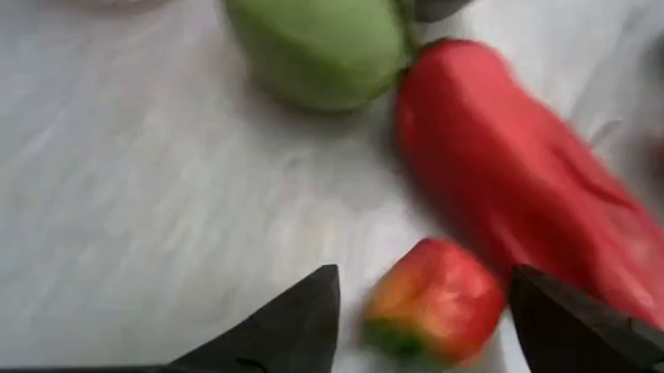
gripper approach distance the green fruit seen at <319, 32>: 1.6 cm.
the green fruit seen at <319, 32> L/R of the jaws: Left.
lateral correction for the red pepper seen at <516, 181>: Right.
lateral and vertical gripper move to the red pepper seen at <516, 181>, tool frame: 2.3 cm right / 2.7 cm up.
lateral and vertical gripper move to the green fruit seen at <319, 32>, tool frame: 2.7 cm left / 6.3 cm up.
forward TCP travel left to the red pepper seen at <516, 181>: 0.6 cm.
